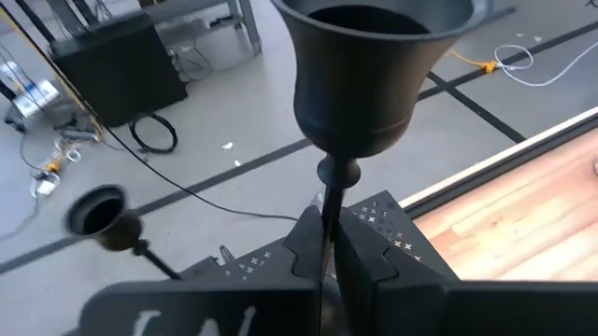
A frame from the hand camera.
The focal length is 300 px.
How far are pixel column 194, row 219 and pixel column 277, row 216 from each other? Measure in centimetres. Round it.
Straight line: 44 centimetres.
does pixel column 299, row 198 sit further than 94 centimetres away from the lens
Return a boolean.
true
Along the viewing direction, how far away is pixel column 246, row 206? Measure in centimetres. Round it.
158 centimetres from the camera.
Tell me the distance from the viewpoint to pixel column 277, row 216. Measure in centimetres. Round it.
Approximately 153 centimetres.
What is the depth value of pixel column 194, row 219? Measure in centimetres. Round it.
Somewhere near 157 centimetres.
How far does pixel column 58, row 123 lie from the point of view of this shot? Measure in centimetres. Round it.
The camera is 216 centimetres from pixel column 58, row 123.
